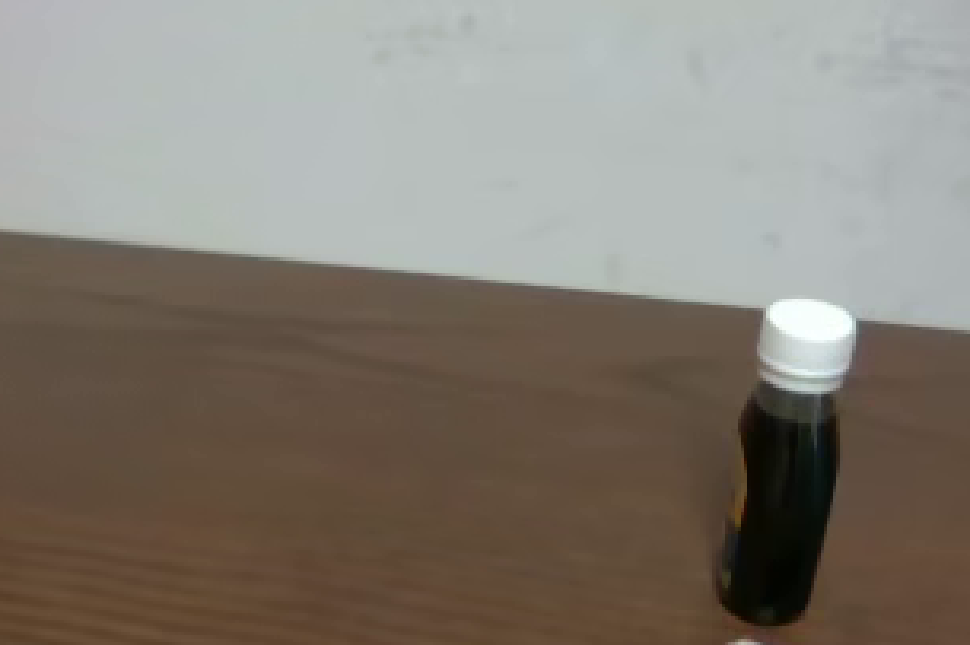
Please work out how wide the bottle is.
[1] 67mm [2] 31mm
2
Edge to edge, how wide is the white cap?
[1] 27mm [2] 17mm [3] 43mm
1
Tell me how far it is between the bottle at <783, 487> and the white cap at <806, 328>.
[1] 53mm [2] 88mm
1
